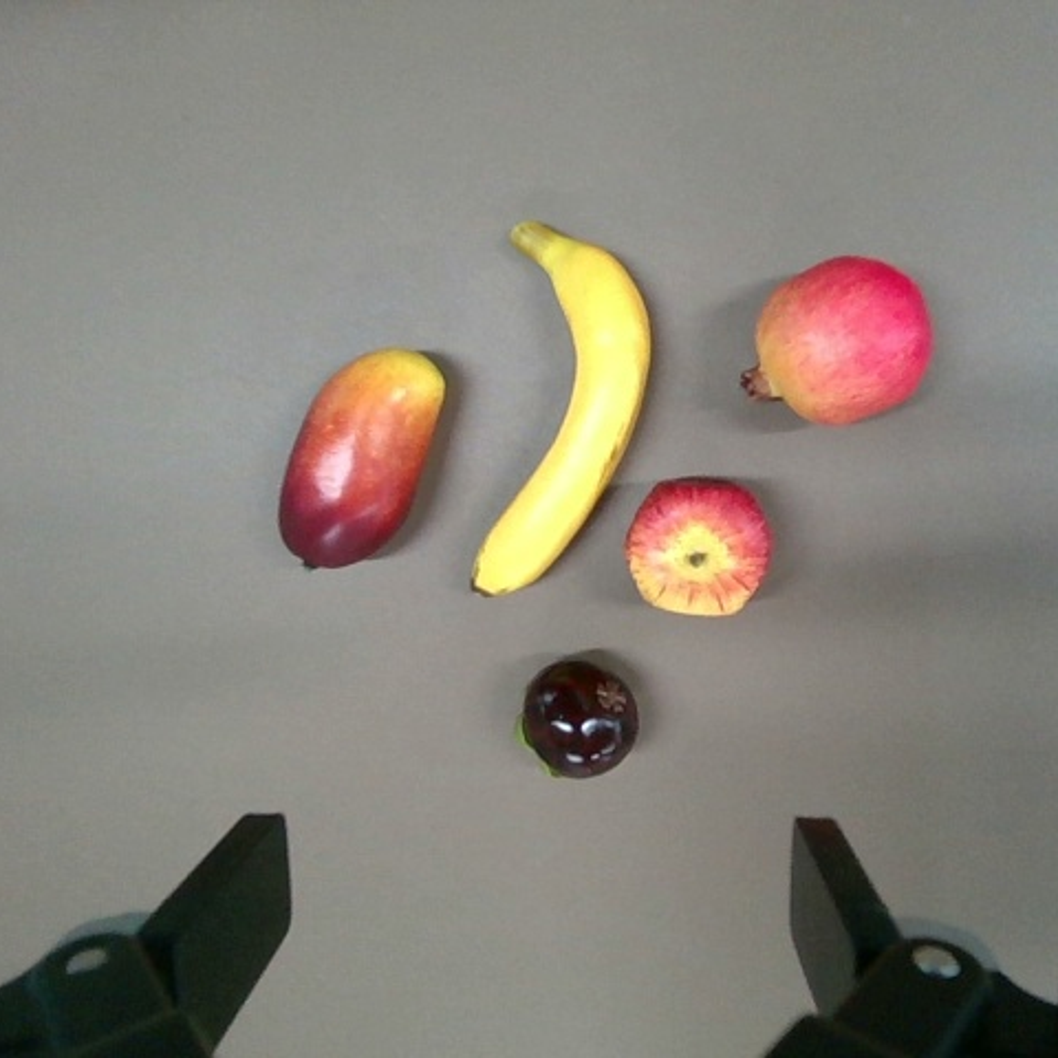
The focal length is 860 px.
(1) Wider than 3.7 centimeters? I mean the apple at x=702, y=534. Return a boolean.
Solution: True
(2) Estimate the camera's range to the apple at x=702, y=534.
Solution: 39.1 centimeters
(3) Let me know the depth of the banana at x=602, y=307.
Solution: 40.9 centimeters
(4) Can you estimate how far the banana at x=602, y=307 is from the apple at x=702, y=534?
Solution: 11.9 centimeters
